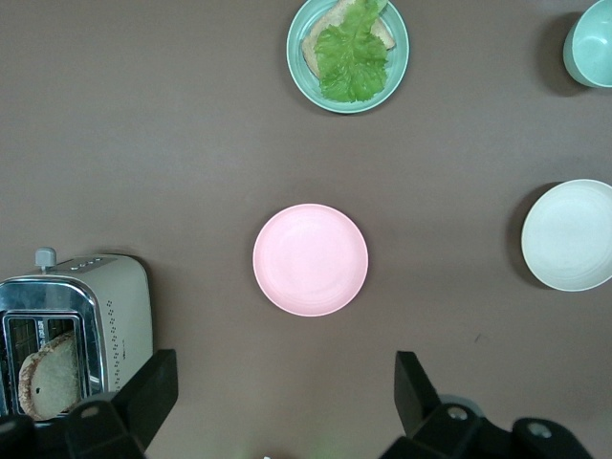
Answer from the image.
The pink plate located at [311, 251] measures 7.9 inches across.
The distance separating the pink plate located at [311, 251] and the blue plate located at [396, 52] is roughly 14.4 inches.
